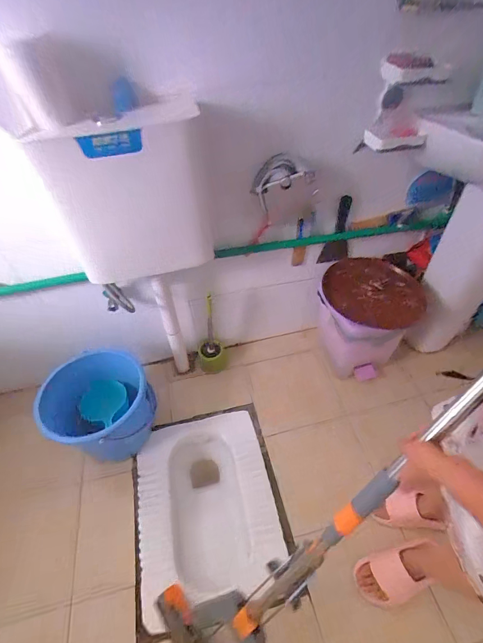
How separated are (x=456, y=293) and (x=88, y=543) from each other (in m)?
1.459

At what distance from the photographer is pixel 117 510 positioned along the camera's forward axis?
3.356 feet

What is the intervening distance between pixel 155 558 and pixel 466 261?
1.357 metres

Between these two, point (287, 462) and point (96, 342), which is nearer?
point (287, 462)

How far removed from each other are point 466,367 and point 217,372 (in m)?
0.976

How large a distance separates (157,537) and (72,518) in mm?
284

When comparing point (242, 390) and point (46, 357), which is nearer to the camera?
point (46, 357)

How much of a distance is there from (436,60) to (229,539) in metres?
1.347

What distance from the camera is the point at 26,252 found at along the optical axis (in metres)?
0.914

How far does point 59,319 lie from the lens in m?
1.138

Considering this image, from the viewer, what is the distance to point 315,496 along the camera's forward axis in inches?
39.09

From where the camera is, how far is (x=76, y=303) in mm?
1092

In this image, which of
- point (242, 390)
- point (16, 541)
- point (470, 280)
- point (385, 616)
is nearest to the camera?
point (385, 616)

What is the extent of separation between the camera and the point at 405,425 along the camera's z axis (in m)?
1.092

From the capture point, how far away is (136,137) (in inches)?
25.19

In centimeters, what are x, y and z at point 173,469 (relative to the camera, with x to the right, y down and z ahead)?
(-24.1, 52.4, 114.2)

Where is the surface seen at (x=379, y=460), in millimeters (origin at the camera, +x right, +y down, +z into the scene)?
(435, 441, 1022)

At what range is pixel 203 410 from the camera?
57.12 inches

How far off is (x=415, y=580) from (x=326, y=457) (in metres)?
0.362

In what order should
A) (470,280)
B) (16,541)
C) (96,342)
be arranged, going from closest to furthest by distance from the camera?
(16,541) → (470,280) → (96,342)

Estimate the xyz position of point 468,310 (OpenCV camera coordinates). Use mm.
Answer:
(836, -40, 1190)

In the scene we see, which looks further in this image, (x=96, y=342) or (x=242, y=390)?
(x=242, y=390)

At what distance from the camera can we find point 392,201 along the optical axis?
106.8cm
